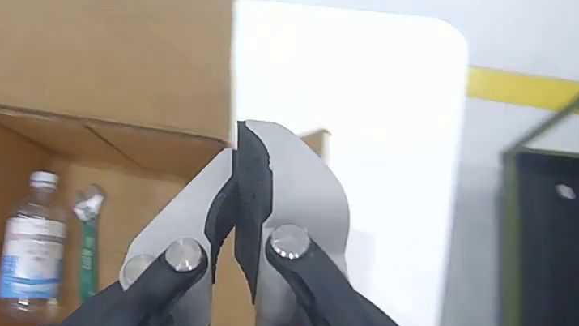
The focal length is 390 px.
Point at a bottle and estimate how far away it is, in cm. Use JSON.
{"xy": [35, 233], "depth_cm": 45.7}
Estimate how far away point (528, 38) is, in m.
1.110
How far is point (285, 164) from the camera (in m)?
0.103
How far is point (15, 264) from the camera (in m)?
0.441
